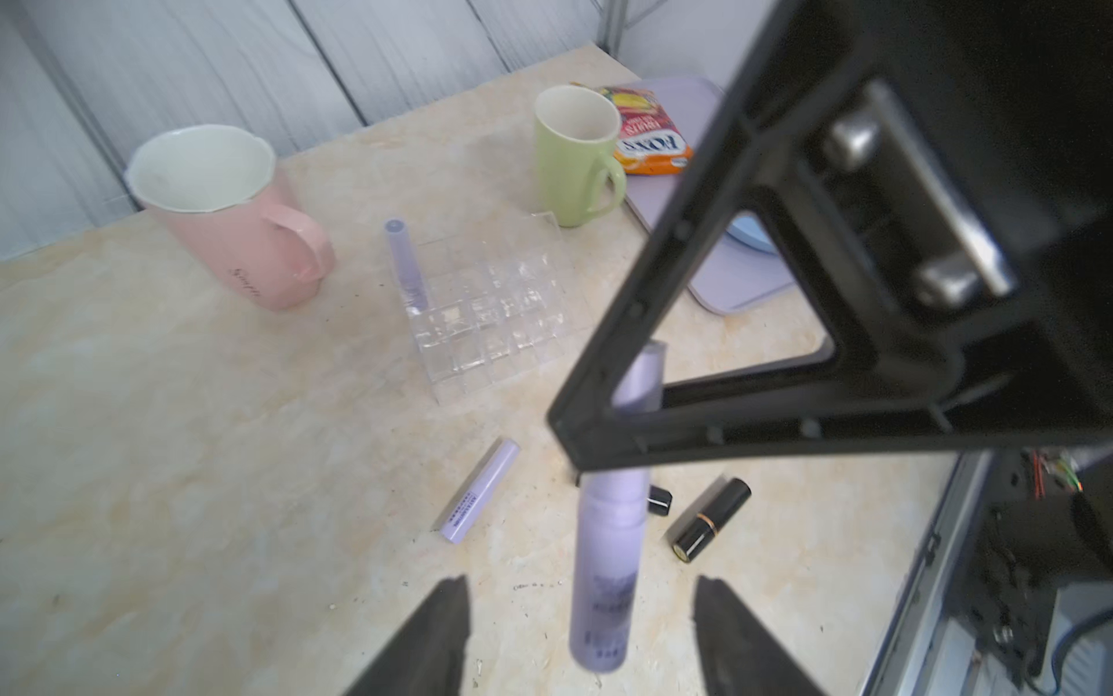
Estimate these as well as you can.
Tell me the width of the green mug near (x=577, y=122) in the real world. About 7.1 cm
